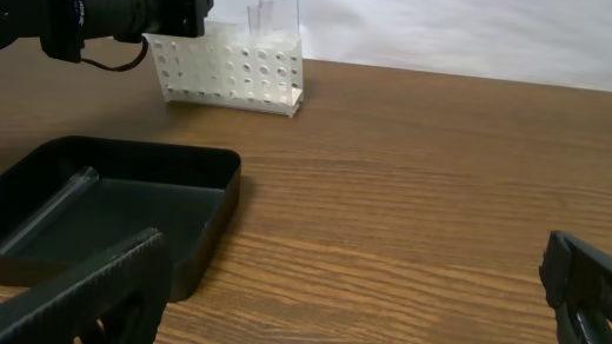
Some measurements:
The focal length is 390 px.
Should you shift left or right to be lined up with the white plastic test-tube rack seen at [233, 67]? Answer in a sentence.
Compared with the jaws, the white plastic test-tube rack seen at [233, 67] is off to the left.
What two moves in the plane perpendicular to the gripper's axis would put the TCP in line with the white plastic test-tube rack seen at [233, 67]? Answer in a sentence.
Move the gripper 158 millimetres to the left and 77 millimetres down.
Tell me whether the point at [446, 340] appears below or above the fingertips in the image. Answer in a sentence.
The point at [446, 340] appears below the fingertips in the image.
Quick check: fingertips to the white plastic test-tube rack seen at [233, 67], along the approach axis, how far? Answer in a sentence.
Ignoring sideways offset, the white plastic test-tube rack seen at [233, 67] is ahead of the fingertips along the tool axis by 381 millimetres.
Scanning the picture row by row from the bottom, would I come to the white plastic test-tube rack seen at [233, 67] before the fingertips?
No.
